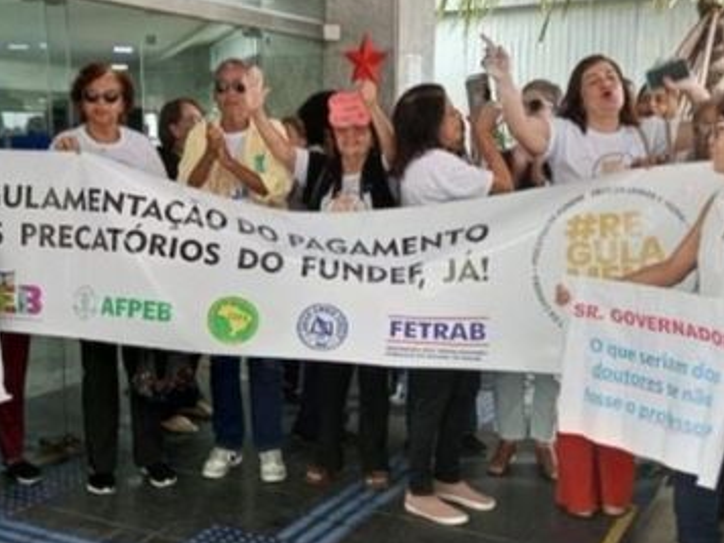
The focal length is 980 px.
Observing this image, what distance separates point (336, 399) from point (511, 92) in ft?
4.15

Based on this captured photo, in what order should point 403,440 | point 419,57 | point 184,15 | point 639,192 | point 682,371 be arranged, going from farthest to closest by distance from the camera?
point 419,57 > point 184,15 > point 403,440 > point 639,192 > point 682,371

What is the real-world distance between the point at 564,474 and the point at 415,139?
4.22 ft

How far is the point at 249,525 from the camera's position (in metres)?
3.32

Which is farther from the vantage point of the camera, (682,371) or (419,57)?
(419,57)

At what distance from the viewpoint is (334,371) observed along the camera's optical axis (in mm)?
3592

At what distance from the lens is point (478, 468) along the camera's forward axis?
394 cm

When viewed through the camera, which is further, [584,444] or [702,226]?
[584,444]

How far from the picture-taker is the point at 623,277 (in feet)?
9.47

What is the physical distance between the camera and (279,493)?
3615 mm

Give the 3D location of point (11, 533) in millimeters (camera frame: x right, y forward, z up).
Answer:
(-1188, 3204, -891)

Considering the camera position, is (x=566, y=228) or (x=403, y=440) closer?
(x=566, y=228)

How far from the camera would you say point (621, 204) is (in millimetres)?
3148

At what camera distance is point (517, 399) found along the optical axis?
12.1 ft

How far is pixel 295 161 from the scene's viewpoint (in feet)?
12.0

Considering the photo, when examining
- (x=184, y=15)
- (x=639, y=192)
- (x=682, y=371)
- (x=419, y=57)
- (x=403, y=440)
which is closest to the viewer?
(x=682, y=371)

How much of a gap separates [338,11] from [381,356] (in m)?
4.37

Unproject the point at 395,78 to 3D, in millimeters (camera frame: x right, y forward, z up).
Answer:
(233, 7041, 1378)

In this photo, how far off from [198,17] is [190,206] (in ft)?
8.99

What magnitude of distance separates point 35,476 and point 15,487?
0.09m

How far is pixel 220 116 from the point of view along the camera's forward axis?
386 centimetres

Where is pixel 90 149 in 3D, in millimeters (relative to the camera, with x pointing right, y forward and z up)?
(-978, 3449, 441)

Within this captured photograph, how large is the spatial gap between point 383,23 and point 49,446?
417 centimetres
